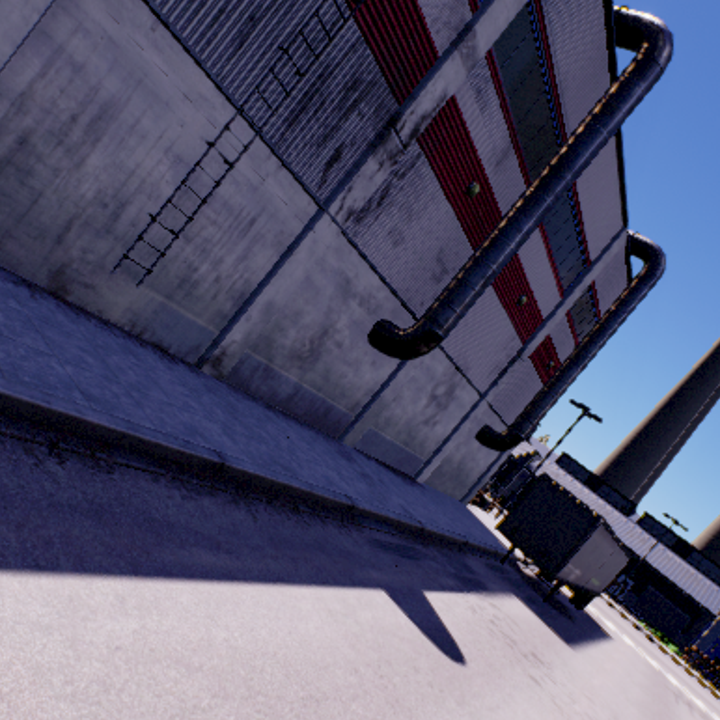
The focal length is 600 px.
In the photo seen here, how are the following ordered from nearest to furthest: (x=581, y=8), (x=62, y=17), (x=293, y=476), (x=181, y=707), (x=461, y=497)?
(x=181, y=707)
(x=62, y=17)
(x=293, y=476)
(x=581, y=8)
(x=461, y=497)

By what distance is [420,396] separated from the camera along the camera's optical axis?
78.0 ft

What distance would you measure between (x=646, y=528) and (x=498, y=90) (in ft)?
240

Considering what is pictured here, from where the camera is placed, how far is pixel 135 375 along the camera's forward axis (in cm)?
1002

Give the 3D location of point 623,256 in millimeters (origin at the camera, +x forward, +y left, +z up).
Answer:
(30414, -12849, 5051)

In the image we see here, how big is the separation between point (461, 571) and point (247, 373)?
8549mm

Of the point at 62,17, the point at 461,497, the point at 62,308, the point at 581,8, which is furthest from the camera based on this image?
the point at 461,497

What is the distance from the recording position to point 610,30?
18.4m

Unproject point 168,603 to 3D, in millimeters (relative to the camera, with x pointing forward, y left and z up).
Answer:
(5471, 1811, -2296)

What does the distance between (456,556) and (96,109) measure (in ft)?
52.4

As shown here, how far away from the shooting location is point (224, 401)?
13262 millimetres

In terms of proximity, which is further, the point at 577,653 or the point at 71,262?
the point at 577,653

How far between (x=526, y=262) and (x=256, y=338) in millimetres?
12622

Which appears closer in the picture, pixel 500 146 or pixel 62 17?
pixel 62 17

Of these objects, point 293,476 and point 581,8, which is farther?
point 581,8

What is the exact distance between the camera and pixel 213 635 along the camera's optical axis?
18.2ft

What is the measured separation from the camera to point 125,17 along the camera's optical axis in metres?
9.22

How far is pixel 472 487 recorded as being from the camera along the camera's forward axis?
114 feet

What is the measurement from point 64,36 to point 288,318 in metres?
8.37

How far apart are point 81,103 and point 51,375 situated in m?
4.85

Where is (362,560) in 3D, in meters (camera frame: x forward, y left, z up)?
(11.32, -0.02, -3.82)

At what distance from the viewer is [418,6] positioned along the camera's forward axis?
13.1 metres

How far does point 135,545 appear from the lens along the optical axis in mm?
5907
